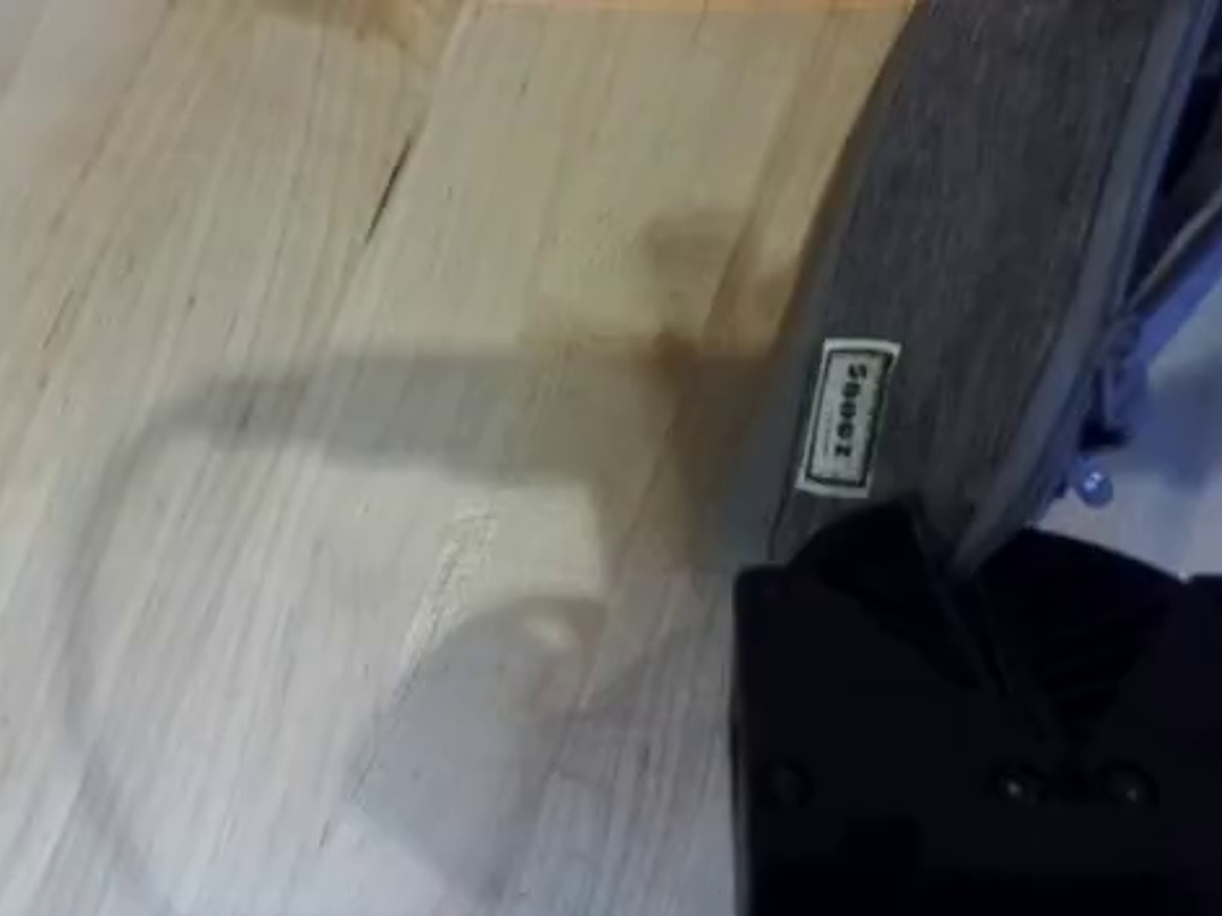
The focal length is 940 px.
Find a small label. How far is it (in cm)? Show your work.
Pixel: (857, 413)
Edges: (828, 496), (863, 339)
Span in pixels = √((863 − 828)² + (496 − 339)²) = 161 px
Actual span ≈ 3.5 cm
Depth = focal length × actual span ÷ span in pixels = 940 × 3.5 ÷ 161 = 20.4 cm
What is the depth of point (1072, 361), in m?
0.17
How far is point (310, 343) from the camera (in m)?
0.24
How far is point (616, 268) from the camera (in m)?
0.26
